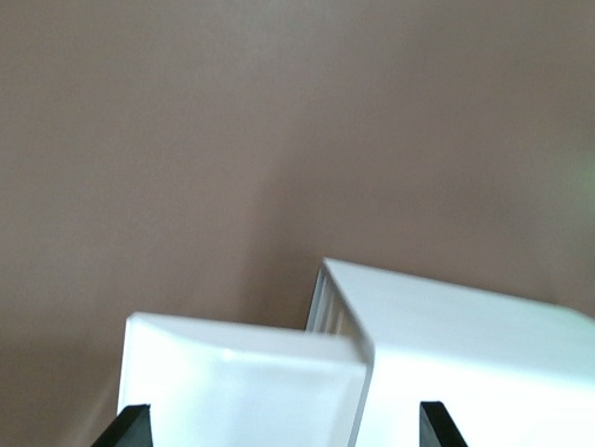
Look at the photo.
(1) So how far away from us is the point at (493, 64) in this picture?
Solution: approx. 554 millimetres
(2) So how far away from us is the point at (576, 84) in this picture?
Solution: approx. 567 millimetres
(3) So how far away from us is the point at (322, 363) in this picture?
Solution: approx. 354 millimetres
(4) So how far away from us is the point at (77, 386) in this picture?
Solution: approx. 575 millimetres
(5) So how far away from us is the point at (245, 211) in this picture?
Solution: approx. 558 millimetres
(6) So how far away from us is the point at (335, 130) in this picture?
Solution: approx. 551 millimetres
